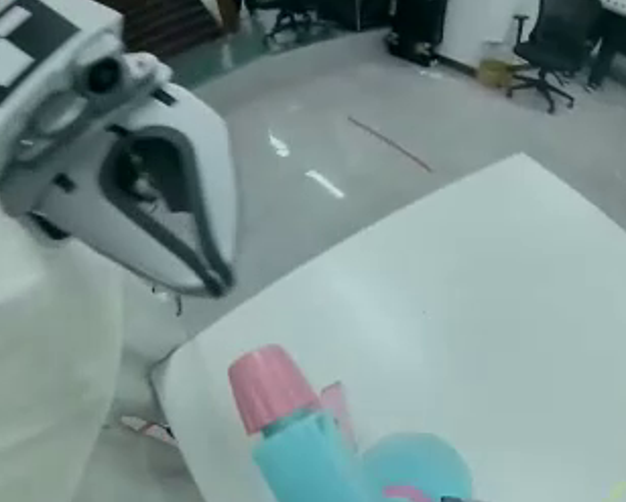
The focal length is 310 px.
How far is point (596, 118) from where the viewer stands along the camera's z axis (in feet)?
6.888

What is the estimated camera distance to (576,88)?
8.305 ft

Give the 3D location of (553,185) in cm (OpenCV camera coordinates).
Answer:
(45.1, -16.1, 50.2)

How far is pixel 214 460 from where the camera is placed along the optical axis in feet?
1.042

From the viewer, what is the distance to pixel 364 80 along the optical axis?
2829 mm

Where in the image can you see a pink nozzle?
(269, 383)

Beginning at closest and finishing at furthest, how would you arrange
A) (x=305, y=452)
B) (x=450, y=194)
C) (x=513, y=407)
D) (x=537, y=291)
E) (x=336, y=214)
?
(x=305, y=452)
(x=513, y=407)
(x=537, y=291)
(x=450, y=194)
(x=336, y=214)

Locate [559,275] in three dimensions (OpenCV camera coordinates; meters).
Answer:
(0.366, 0.013, 0.372)

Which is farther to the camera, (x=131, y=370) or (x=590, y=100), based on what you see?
(x=590, y=100)

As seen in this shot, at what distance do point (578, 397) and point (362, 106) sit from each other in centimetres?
257.4

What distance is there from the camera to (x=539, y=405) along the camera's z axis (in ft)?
0.859

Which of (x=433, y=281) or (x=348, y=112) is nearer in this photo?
(x=433, y=281)

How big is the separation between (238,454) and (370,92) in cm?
286.2

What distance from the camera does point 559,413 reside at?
0.248 meters

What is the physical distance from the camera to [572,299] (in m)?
0.341

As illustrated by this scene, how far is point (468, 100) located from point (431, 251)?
2538 millimetres

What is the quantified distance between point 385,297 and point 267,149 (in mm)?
2053

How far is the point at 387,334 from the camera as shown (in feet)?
1.223
